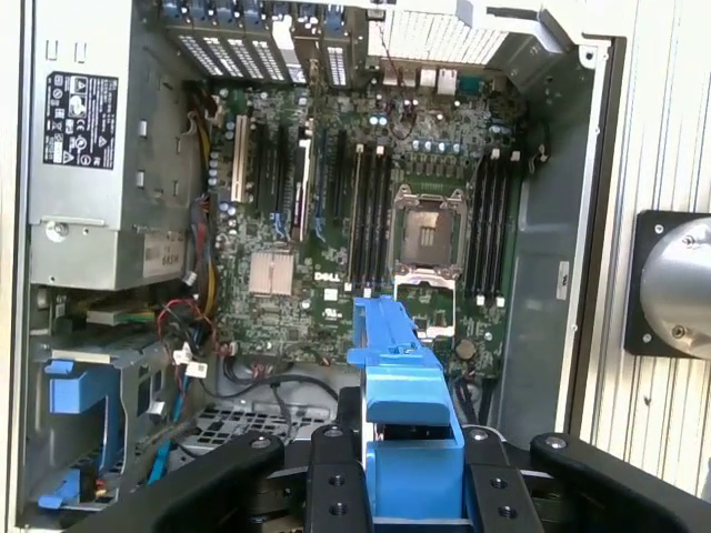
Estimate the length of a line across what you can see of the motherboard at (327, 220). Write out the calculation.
True size ≈ 30.8 cm
Edge pixels: (218, 216), (514, 229)
Size in pixels = √((514 - 218)² + (229 - 216)²) = 296 px
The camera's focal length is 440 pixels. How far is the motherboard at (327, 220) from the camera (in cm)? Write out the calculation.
Distance = focal length × true size / size in pixels = 440 × 30.8 / 296 = 45.8 cm
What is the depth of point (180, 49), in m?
0.38
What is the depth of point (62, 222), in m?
0.31
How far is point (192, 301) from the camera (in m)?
0.40
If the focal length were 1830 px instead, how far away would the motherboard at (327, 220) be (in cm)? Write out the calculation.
Distance = focal length × true size / size in pixels = 1830 × 30.8 / 296 = 190.4 cm
